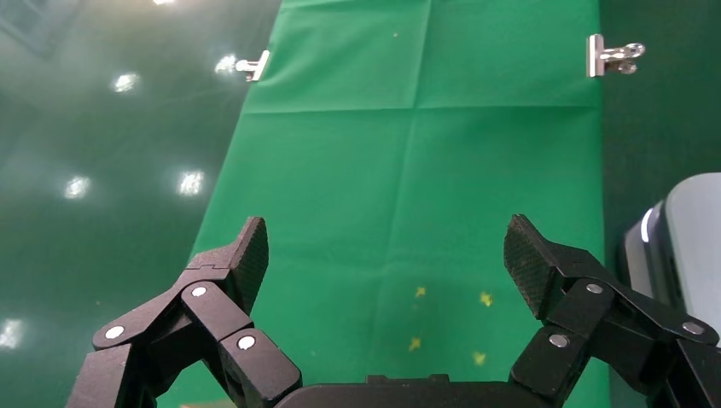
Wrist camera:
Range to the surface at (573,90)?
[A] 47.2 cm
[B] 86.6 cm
A
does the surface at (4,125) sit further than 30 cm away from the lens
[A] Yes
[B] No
A
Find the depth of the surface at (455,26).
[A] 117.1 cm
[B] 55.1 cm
B
